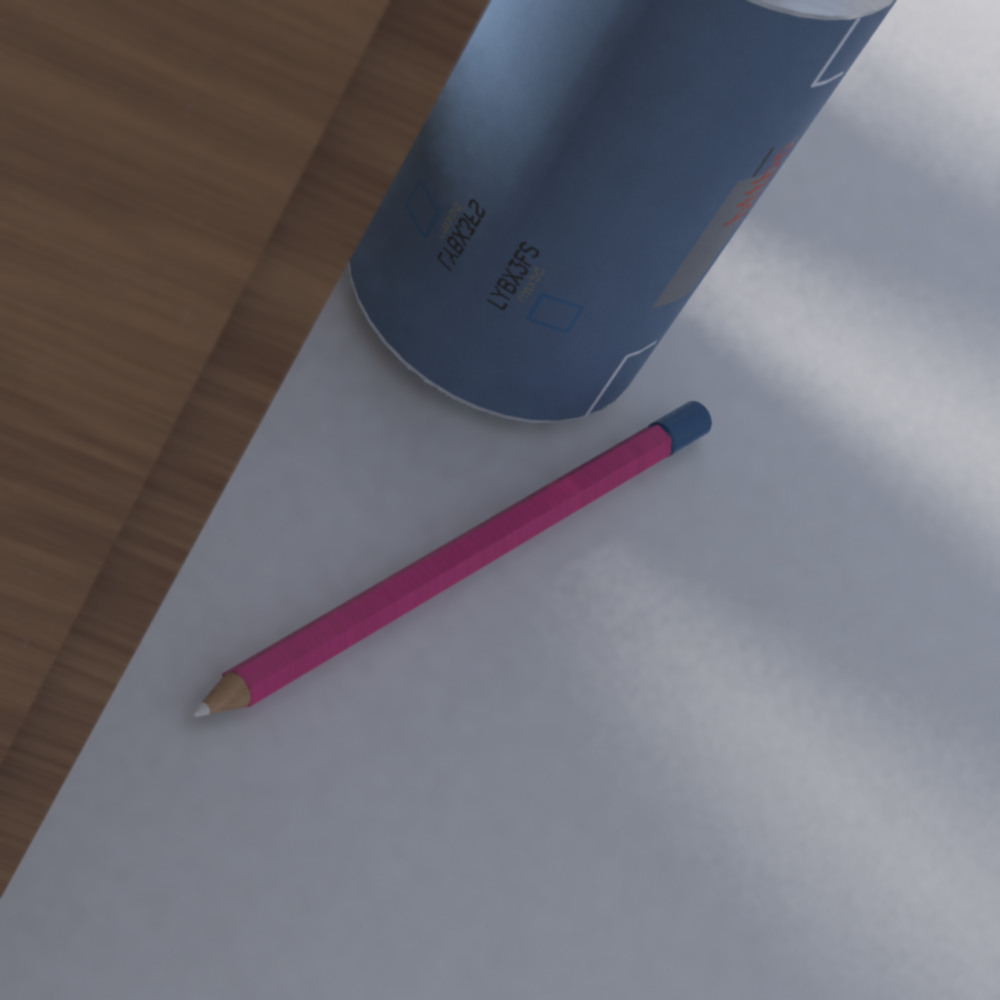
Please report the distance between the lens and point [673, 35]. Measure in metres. 0.451
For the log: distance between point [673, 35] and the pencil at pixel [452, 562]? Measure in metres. 0.107
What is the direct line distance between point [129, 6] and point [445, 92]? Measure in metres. 0.261
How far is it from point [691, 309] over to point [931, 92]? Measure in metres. 0.128
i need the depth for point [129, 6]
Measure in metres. 0.238
